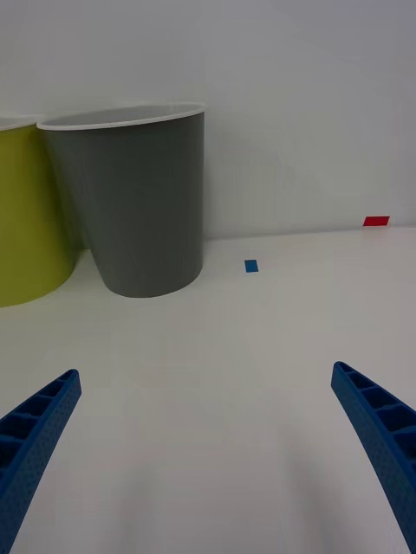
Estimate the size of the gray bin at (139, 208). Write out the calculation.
True span ≈ 28.8 cm
Opposite edges: (120, 105), (129, 296)
Span in the image = √((129 − 120)² + (296 − 105)²) = 191 px
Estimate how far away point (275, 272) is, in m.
0.515
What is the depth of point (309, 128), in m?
0.531
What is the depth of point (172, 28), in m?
0.460
